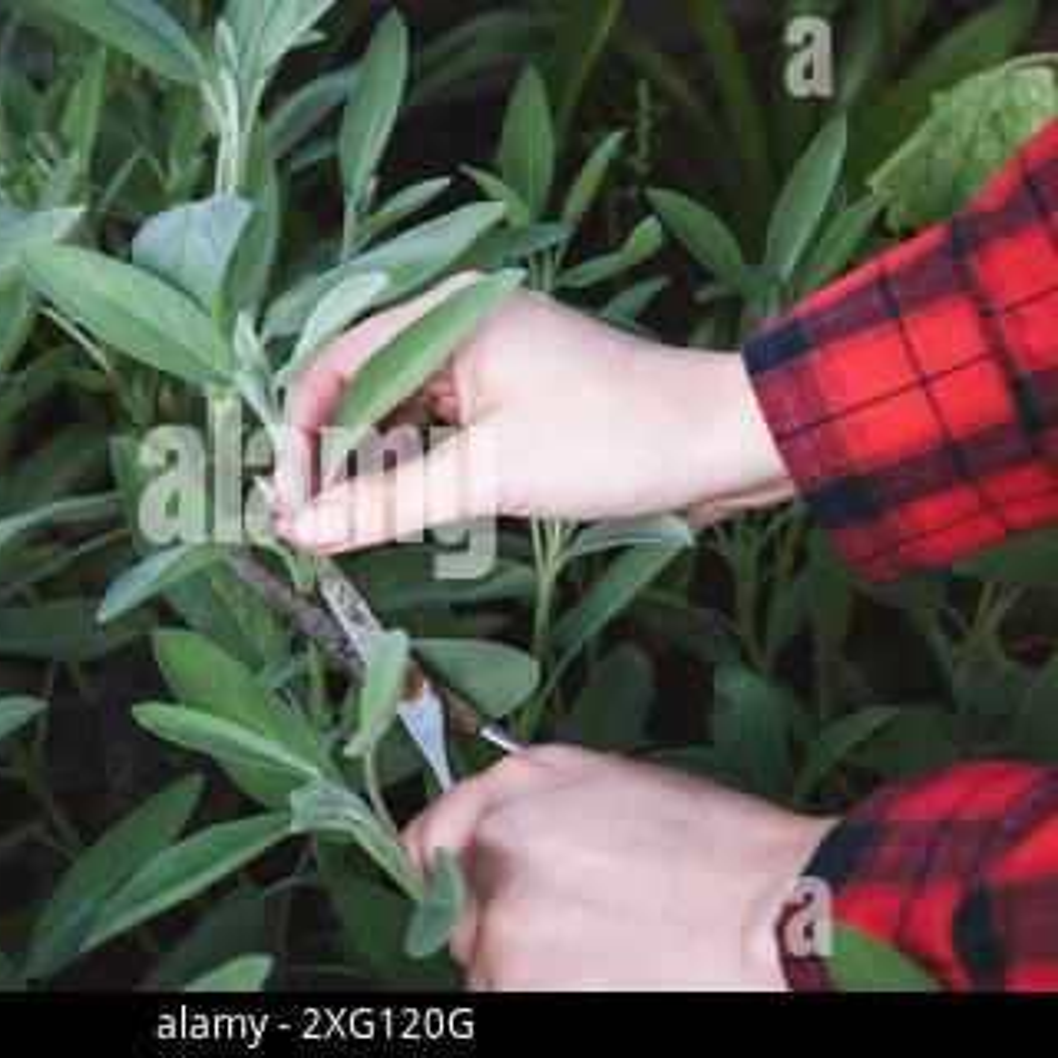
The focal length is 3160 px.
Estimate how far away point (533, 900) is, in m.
0.890
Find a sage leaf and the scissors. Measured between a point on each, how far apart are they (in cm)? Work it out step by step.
Sage leaf: at (391, 262), depth ≈ 93.1 cm
Scissors: at (414, 689), depth ≈ 95.4 cm
Difference across the image ≈ 12.7 cm
Depth difference = 95.4 - 93.1 = 2.3 cm
Distance = √(difference across the image² + depth difference²) = √(12.7² + 2.3²) = 12.9 cm
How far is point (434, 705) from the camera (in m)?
0.958
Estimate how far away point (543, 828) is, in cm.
90.5
